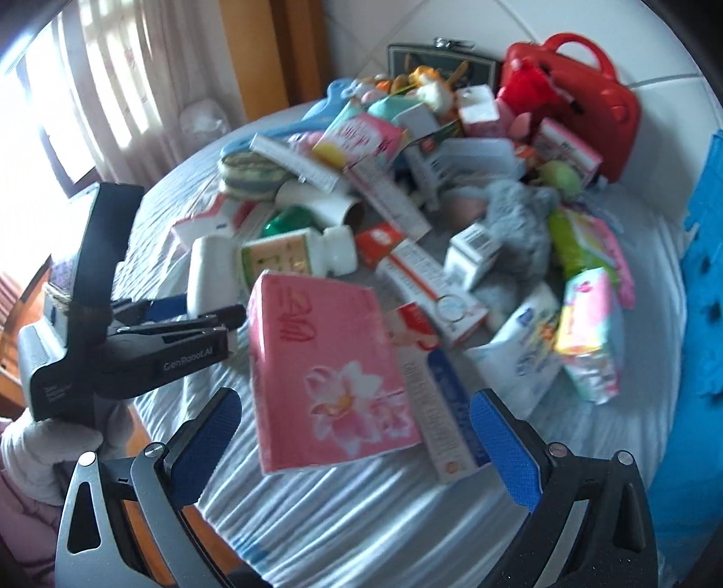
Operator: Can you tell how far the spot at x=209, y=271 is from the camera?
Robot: 203 mm
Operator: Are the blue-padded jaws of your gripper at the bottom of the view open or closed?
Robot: Wide open.
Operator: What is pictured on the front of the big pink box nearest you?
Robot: It has a picture of pale pink and white flowers on it.
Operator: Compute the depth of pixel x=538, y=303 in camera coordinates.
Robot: 192 mm
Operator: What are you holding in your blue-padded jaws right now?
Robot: Nothing, they're empty.
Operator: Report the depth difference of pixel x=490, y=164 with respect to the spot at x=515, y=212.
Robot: 38 mm
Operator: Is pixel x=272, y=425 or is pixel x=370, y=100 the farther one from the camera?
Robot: pixel x=370, y=100
